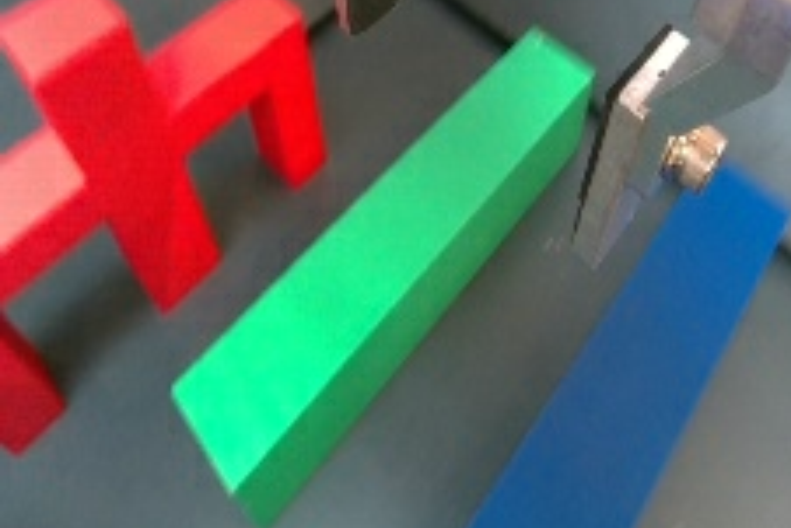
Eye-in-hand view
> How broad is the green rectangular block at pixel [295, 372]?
0.054 m
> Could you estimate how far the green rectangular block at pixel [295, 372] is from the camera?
0.185 m
